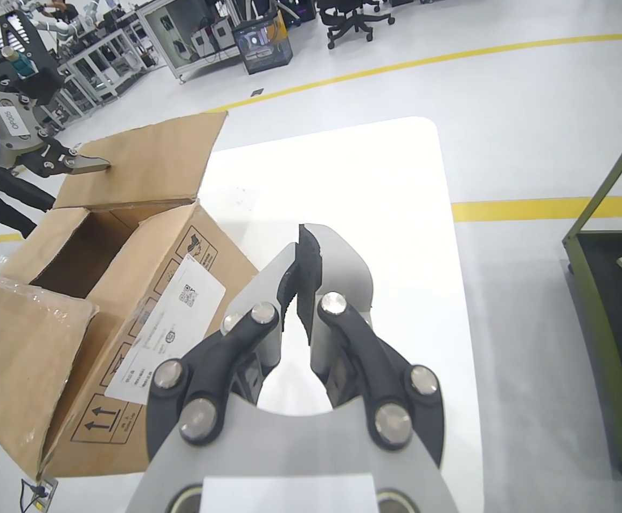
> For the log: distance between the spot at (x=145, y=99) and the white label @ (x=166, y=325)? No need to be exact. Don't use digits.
Four hundred thirty-two centimetres
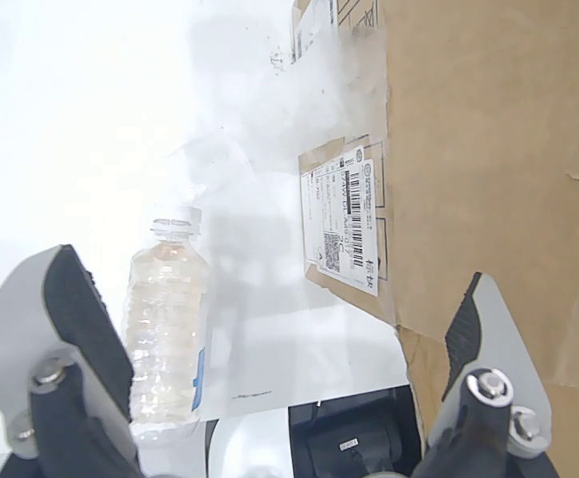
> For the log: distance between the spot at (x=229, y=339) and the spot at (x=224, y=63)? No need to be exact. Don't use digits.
Twenty-four centimetres
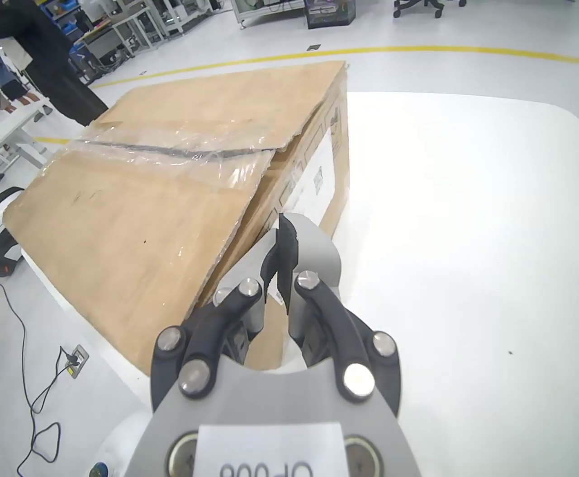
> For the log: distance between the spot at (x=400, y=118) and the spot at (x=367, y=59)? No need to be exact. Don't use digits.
One hundred seventy-eight centimetres
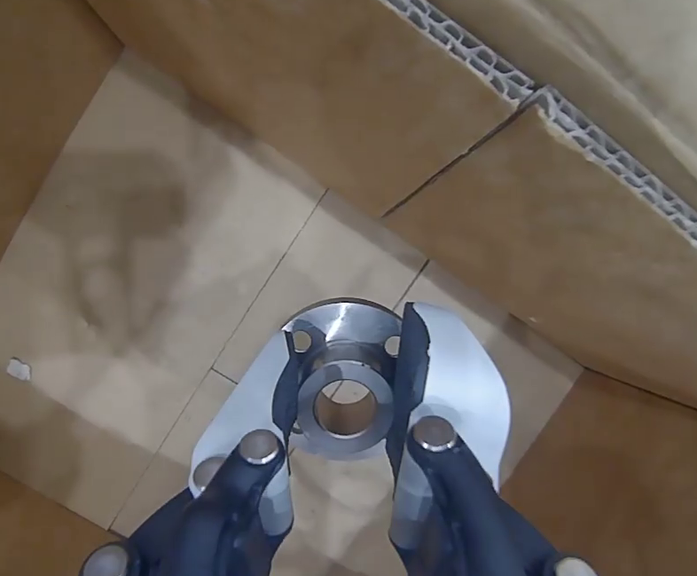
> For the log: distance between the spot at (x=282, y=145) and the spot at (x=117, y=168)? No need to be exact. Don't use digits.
Eight centimetres
